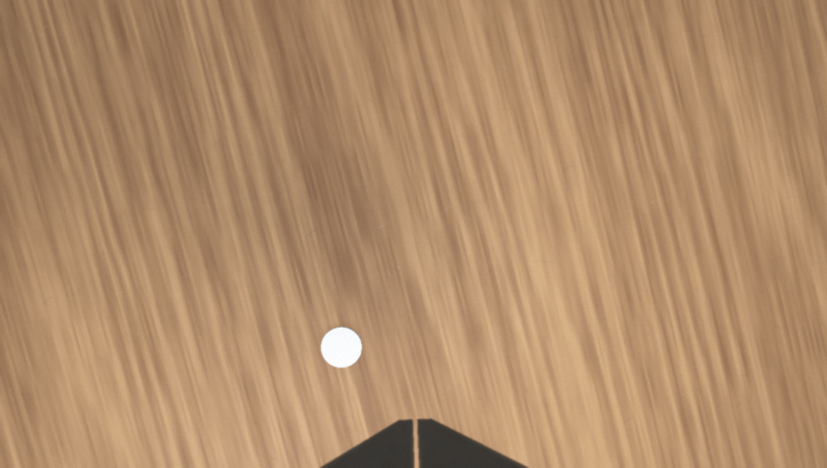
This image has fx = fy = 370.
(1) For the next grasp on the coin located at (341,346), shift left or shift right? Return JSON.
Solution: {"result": "left"}
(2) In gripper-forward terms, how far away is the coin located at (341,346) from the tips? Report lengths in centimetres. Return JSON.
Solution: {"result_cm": 14.5}
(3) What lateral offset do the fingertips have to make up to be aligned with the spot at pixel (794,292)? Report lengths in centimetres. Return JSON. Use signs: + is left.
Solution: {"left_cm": -25.1}
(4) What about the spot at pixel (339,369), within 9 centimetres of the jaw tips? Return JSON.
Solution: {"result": false}
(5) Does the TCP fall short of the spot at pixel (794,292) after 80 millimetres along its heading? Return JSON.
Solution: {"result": true}
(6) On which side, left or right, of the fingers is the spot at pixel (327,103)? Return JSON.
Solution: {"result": "left"}
